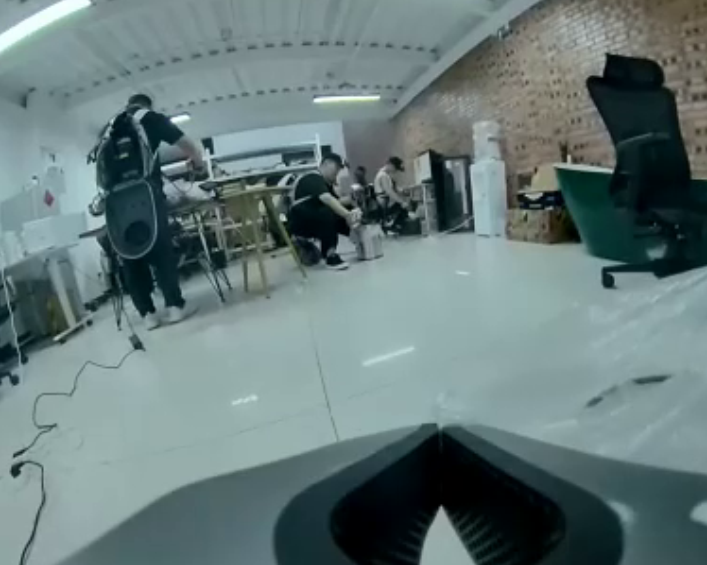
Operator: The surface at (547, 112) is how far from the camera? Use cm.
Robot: 207.2 centimetres or so.
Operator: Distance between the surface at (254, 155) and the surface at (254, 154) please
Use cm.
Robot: Around 5.4 centimetres, point to point.
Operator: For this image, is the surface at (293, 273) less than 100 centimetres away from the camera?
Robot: No
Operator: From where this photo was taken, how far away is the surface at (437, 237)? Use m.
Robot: The surface at (437, 237) sits about 3.436 metres away.
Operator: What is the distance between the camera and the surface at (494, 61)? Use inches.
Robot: About 101.0 inches from the camera.
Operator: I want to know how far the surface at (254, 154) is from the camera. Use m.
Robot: The depth is 5.166 metres.
